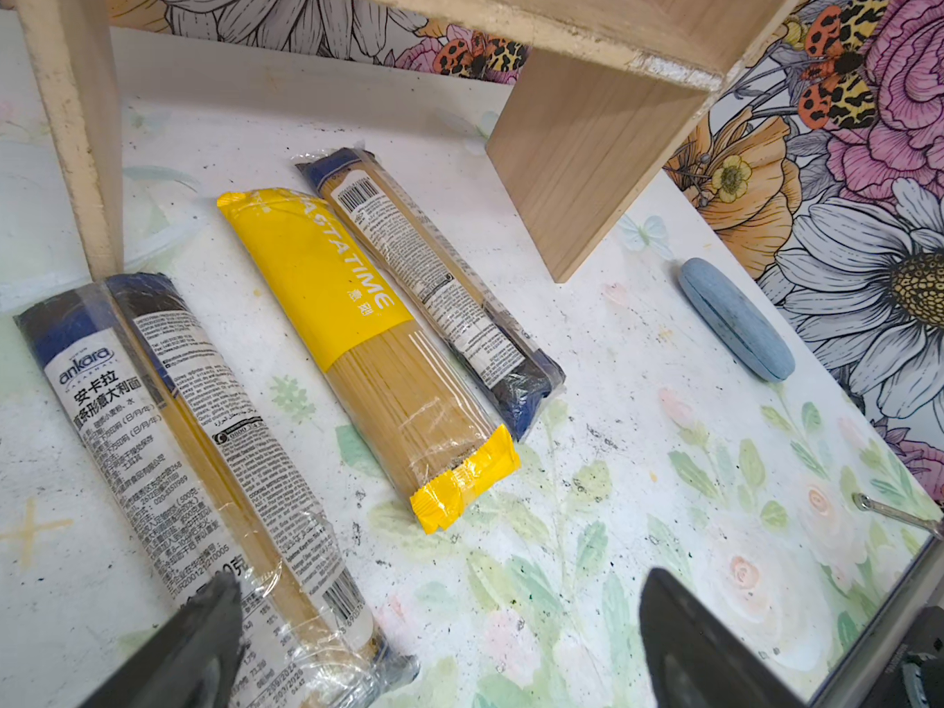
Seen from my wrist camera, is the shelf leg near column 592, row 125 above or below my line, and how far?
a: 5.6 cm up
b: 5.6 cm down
a
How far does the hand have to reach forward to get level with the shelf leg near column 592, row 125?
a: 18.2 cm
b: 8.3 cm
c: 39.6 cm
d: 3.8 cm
c
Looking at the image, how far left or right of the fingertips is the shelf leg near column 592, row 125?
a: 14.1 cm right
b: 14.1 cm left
a
